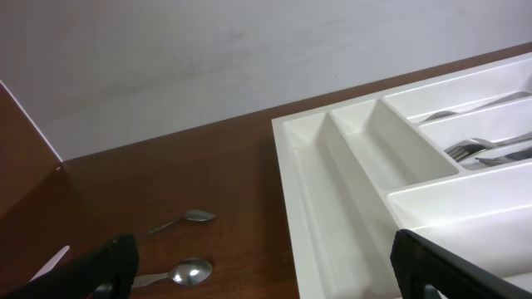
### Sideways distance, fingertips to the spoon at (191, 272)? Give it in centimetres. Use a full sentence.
The TCP must translate sideways to align with the spoon at (191, 272), by 7.9 cm left.

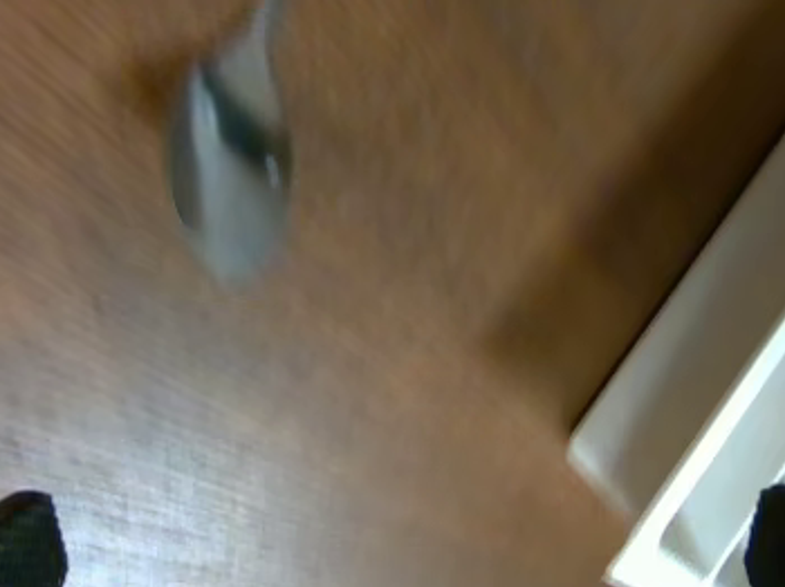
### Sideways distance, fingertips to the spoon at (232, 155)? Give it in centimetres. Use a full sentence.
The TCP must translate sideways to align with the spoon at (232, 155), by 3.0 cm left.

